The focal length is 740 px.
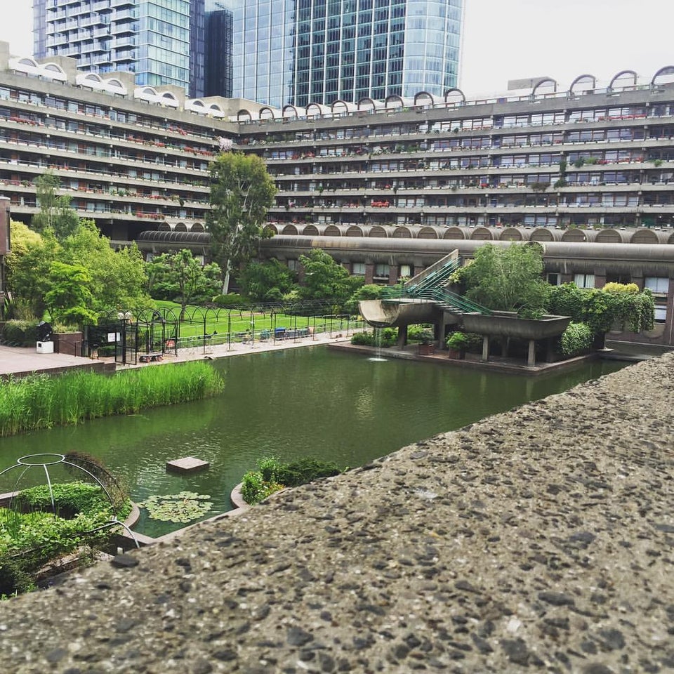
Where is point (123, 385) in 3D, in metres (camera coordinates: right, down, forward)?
(-8.91, 2.01, 30.78)

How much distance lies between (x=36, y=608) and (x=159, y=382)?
2447 centimetres

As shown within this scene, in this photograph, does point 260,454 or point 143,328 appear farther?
point 143,328

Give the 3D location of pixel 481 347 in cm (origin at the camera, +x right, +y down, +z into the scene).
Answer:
(993, 70, 5081)

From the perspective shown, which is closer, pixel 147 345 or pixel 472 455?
pixel 472 455

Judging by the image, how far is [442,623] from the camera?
8008 mm

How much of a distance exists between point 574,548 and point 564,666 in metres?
2.72

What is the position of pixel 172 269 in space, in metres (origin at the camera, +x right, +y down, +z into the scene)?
(-16.24, -6.68, 72.81)

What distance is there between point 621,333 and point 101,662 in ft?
194

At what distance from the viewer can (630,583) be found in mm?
9008

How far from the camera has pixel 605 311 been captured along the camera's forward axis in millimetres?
50531

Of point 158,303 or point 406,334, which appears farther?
point 158,303

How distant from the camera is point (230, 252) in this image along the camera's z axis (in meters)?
79.4

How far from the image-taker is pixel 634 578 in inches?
358

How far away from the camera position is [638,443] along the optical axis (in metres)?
15.2

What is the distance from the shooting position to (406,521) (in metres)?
10.5

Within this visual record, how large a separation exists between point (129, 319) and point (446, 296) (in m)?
21.2

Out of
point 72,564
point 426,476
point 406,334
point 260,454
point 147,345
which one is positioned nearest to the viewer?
point 426,476

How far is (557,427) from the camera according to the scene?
16547mm

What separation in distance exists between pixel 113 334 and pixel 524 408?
2738 cm

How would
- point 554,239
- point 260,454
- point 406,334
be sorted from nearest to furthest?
point 260,454
point 406,334
point 554,239

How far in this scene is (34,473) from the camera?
22.4 m

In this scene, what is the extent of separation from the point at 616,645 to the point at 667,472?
6385mm
